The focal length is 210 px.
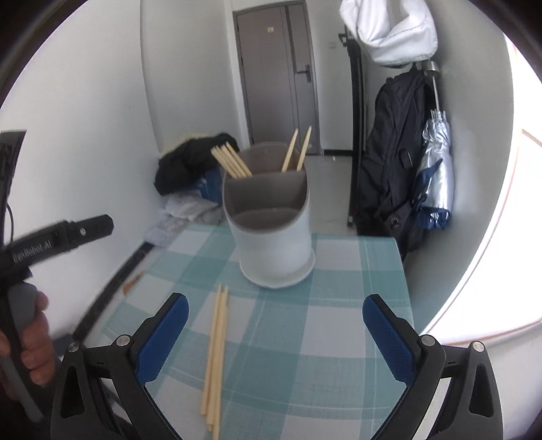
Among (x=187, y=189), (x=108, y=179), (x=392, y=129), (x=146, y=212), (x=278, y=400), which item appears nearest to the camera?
(x=278, y=400)

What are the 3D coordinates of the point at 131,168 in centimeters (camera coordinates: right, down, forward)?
(-80.8, -37.1, 90.8)

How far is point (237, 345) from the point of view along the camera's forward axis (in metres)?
0.223

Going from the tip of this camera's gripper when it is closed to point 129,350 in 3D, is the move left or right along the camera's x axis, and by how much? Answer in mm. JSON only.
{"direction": "left", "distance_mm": 55}

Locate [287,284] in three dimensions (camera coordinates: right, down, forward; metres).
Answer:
(0.014, 0.068, 0.279)

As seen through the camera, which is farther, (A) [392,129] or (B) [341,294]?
(A) [392,129]

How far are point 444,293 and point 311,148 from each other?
230.0cm

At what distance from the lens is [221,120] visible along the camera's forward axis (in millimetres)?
1824

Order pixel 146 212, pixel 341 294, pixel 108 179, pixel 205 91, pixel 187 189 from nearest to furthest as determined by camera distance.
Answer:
pixel 341 294 < pixel 108 179 < pixel 146 212 < pixel 187 189 < pixel 205 91

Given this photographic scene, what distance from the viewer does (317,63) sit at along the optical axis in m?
1.645

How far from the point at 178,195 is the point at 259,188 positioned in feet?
3.668

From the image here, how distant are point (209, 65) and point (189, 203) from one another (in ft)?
4.673

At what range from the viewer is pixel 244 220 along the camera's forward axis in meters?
0.249

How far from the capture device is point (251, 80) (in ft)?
6.290

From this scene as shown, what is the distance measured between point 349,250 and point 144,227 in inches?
45.67

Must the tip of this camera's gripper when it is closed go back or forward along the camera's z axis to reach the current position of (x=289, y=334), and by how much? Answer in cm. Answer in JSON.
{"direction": "forward", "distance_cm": 10.1}

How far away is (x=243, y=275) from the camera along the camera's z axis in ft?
1.056

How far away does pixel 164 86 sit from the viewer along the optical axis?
3.284ft

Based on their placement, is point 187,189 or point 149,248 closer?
point 149,248

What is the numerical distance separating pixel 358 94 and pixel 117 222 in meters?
1.298

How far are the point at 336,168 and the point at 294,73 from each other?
118.6 centimetres

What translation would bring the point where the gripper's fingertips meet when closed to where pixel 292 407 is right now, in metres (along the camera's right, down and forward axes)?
(0.014, 0.136, 0.027)

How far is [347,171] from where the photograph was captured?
6.006 ft

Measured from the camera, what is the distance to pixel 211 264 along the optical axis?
348 millimetres

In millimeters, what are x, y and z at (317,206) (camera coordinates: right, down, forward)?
(259, -185, 1325)

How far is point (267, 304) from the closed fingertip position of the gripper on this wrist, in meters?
0.155
